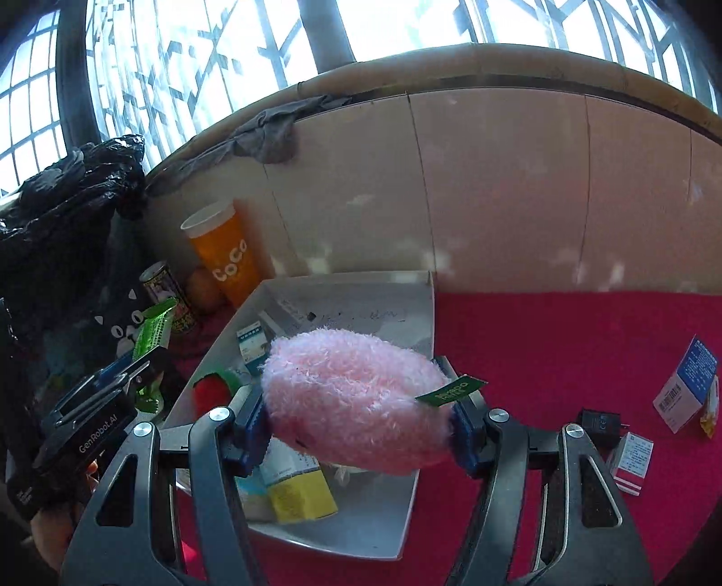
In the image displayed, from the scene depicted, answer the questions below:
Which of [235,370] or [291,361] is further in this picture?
[235,370]

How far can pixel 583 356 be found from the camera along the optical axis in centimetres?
21.3

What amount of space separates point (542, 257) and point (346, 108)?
28.3cm

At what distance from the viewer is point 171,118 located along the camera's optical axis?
0.507 metres

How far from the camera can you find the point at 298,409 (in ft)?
0.243

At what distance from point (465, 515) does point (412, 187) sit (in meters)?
0.314

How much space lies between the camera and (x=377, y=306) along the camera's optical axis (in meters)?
0.355

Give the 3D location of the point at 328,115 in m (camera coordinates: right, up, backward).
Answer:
(-0.031, 0.198, -0.259)

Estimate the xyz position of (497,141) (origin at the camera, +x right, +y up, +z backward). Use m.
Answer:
(0.142, 0.156, -0.224)

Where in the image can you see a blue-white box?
(686, 388)

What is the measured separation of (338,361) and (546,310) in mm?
307

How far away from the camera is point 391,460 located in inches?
2.71

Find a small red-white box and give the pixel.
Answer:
(632, 460)

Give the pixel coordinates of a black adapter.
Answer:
(600, 422)

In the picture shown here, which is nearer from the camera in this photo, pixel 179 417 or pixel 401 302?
pixel 179 417

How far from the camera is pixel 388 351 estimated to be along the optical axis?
83 millimetres

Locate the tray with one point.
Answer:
[406,519]

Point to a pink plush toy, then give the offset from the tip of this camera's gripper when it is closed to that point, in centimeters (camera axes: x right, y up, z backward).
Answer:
(352,397), offset (-0.2, 0.9, 5.8)

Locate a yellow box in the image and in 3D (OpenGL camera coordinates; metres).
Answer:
[303,496], at (-0.034, -0.126, -0.138)

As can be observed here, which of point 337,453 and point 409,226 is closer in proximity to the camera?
point 337,453

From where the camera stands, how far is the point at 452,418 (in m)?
0.078

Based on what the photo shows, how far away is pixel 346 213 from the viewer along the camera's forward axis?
0.330 meters

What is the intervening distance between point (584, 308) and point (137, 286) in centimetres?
65.5
